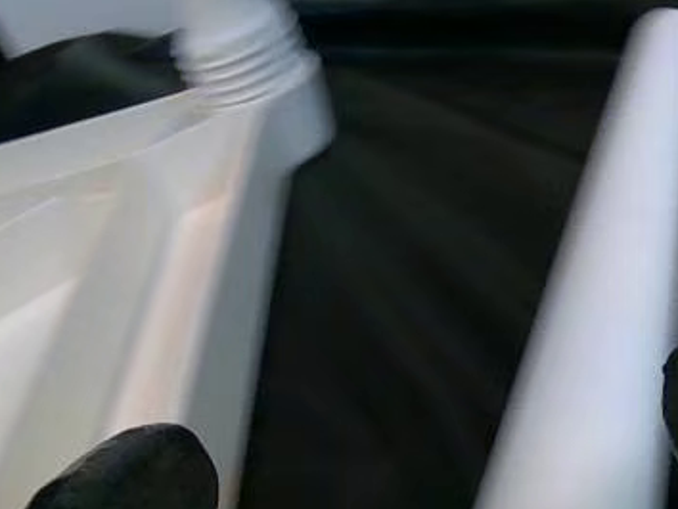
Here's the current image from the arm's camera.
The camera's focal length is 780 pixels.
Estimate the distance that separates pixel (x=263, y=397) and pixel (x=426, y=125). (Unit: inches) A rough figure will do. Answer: around 7 inches
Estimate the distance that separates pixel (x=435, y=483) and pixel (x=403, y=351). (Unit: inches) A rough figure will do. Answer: around 2 inches
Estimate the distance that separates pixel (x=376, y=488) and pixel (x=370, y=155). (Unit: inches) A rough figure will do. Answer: around 7 inches
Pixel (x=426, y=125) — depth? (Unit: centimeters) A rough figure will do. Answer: around 35 centimeters
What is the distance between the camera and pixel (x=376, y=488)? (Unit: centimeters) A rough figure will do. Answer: around 18 centimeters
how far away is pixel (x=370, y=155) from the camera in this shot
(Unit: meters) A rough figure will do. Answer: around 0.34 meters
